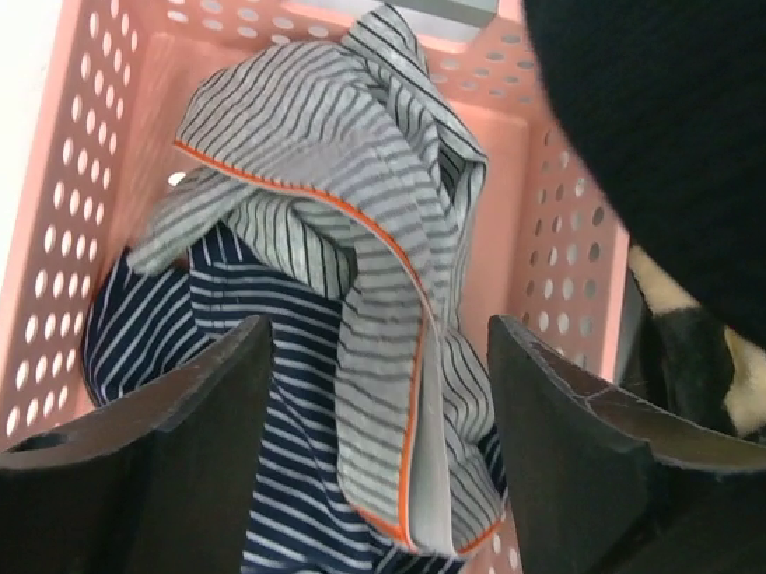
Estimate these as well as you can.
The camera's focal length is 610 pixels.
If the frame stays fixed, which way must the picture move to put the pink basket at <175, 6> in the centre, left or right?
A) left B) right
B
Moving the pink basket at <175, 6> away from the photo's centre by pushing: which side is the pusher on, left or right?
A) left B) right
B
